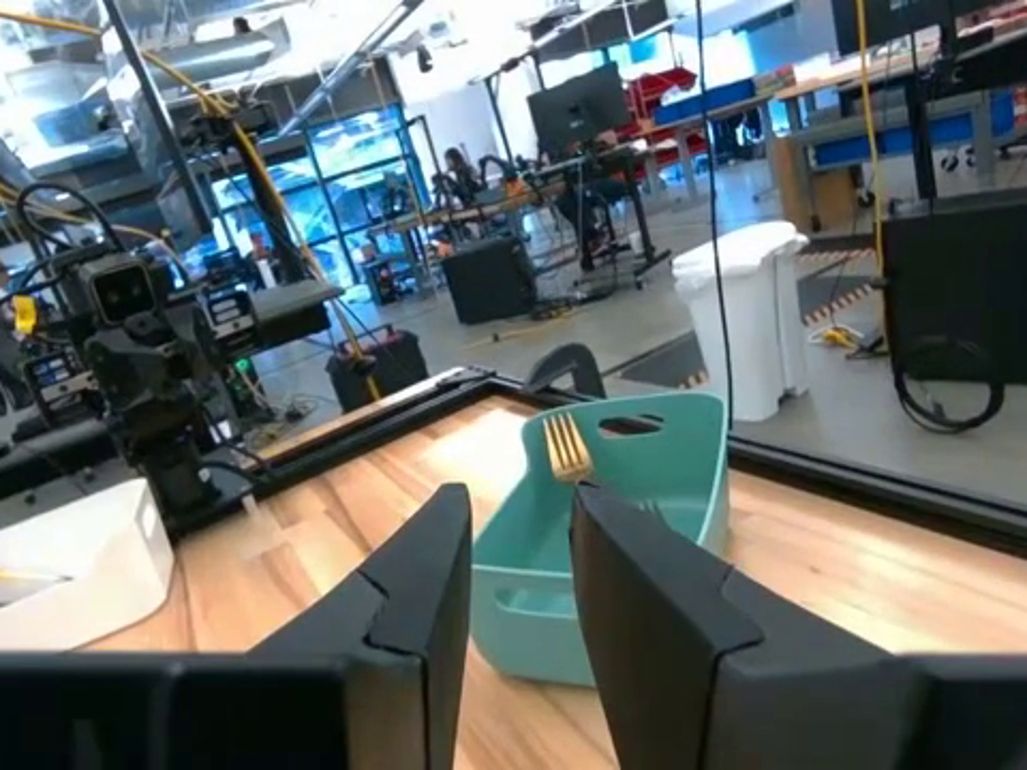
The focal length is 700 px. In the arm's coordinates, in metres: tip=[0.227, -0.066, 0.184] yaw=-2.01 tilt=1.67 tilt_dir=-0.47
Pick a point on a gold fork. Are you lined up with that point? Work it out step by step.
Gold fork: pixel (568, 456)
Spot straight below the gripper: below the image
Error right in the image ≈ 0.024 m
Error up in the image ≈ 0.351 m
Image right, in the arm's axes = (cos(yaw), sin(yaw)) = (cos(-2.01), sin(-2.01)) = (-0.425, -0.905)
Image up, in the arm's axes = (-sin(yaw), cos(yaw)) = (0.905, -0.425)
Move = error right × image right + error up × image up = 0.024 × (-0.425, -0.905) + 0.351 × (0.905, -0.425) = (0.307, -0.171) m
Goal = tip + move = (0.227, -0.066) + (0.307, -0.171) = (0.534, -0.237) m
Distance to move = √(0.307² + (-0.171)²) = 0.351 m
Lined up (within 0.02 m)? 0.351 ≥ 0.02, so no
